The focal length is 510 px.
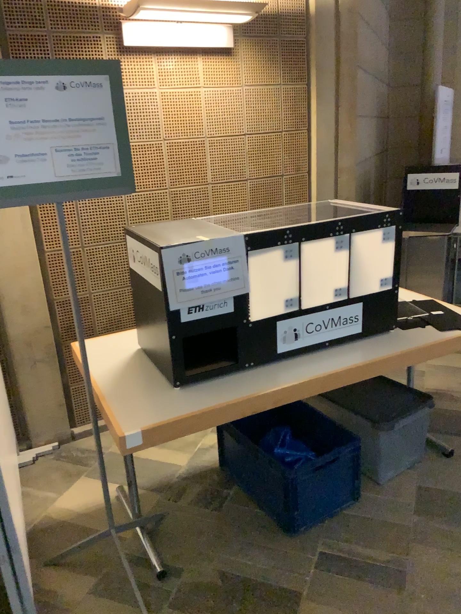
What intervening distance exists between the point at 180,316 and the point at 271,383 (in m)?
0.40

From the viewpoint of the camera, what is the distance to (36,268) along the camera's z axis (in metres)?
2.56

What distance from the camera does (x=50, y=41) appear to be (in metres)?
2.37

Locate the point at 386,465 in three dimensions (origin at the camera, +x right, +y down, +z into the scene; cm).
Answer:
(73, 77, 238)

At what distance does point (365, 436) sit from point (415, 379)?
1086 mm

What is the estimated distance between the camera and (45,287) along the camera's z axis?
2611 millimetres

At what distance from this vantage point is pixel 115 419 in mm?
1617

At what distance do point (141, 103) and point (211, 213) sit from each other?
2.32ft

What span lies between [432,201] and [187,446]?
299cm

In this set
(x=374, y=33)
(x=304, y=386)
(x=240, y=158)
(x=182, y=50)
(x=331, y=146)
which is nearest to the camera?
(x=304, y=386)

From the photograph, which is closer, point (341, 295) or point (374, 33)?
point (341, 295)

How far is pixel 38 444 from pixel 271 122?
2.25m

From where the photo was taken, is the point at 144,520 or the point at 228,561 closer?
the point at 228,561

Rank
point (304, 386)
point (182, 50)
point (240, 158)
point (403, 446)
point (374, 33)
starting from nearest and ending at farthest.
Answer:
point (304, 386)
point (403, 446)
point (182, 50)
point (240, 158)
point (374, 33)

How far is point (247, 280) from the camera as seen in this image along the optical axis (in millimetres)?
1806

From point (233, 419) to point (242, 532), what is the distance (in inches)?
21.9

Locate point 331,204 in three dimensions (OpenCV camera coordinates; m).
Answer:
(0.46, -0.43, 2.30)

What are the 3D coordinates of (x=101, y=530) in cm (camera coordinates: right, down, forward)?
(-54, 97, 217)

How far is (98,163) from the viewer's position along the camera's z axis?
1611mm

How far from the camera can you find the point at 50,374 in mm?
2740

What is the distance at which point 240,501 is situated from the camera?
2.31m

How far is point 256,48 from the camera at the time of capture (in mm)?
2855

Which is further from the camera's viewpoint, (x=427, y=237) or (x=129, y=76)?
(x=427, y=237)
